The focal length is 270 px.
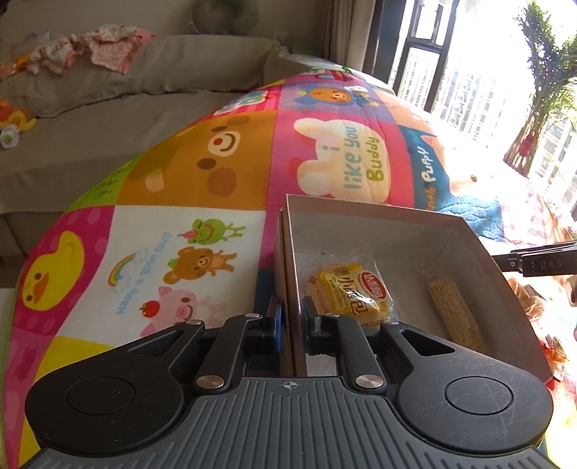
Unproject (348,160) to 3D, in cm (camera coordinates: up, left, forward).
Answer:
(10.4, -7.7, 34.4)

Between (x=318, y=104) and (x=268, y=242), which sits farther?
(x=318, y=104)

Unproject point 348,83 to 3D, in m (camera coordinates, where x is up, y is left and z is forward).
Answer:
(0.345, -0.130, 0.520)

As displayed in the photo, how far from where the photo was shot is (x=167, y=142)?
1.189ft

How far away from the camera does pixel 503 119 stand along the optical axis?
1639 mm

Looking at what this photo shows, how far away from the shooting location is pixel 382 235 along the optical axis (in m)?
0.25

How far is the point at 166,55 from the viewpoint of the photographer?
0.89 m

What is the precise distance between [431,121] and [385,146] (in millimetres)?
205

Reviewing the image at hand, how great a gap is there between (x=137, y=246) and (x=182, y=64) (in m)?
1.06

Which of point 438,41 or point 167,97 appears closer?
point 167,97

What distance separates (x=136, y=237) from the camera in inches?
11.05

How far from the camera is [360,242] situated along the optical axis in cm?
25.0

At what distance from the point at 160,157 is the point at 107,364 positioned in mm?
338

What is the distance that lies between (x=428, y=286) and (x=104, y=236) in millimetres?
377

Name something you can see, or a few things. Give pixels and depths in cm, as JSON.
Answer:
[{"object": "grain bar", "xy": [454, 314], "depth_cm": 21.1}, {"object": "yellow bun packet", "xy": [349, 292], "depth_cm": 19.0}, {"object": "box", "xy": [505, 288], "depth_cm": 17.5}]

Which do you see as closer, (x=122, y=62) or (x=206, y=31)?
(x=122, y=62)

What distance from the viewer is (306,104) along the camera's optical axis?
1.353 ft

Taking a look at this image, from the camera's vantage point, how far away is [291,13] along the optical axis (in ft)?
3.35
